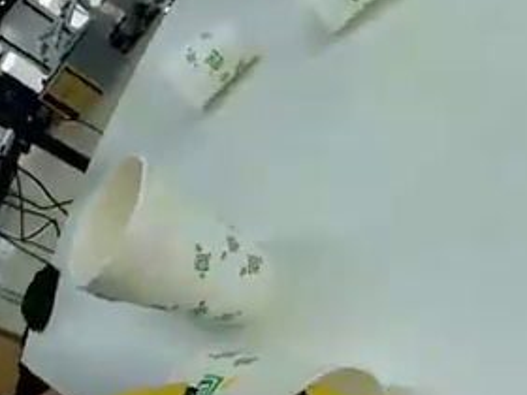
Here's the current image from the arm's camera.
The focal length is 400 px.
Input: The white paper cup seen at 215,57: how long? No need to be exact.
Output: Maybe 80 mm.
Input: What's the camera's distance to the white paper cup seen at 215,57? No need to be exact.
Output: Roughly 359 mm from the viewpoint.
